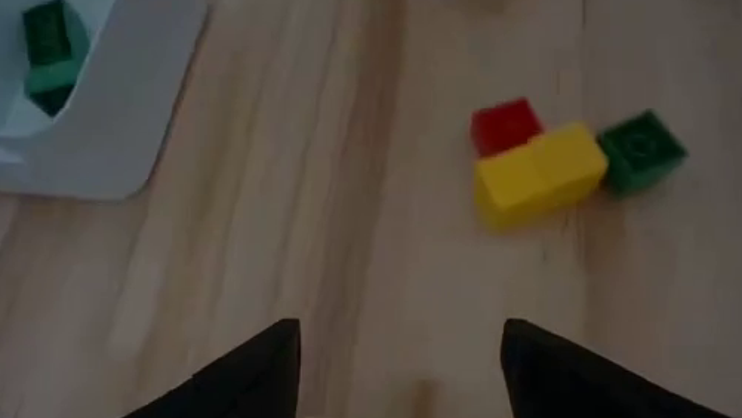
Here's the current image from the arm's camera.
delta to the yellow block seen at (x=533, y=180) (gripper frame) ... 2.9 inches to the right / 0.5 inches up / 5.5 inches forward
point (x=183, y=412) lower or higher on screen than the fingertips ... lower
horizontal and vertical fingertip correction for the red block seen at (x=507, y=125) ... 2.7 inches to the right / 1.4 inches up
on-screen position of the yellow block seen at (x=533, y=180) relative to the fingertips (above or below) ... above
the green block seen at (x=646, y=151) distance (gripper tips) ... 8.1 inches
